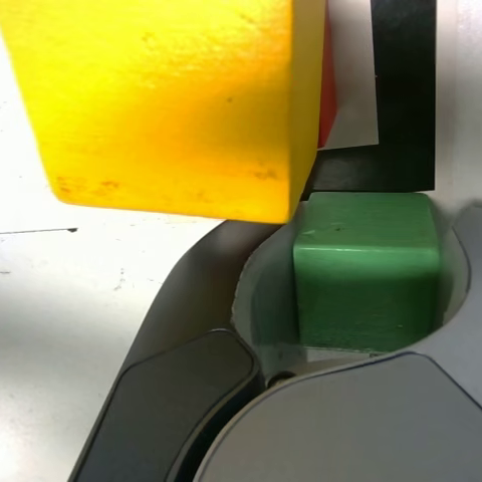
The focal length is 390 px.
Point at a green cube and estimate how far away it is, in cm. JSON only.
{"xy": [367, 246], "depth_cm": 10.4}
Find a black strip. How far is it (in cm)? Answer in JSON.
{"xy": [398, 165], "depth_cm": 13.3}
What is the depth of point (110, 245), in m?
0.17
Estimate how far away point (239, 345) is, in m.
0.07
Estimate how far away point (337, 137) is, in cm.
13.2
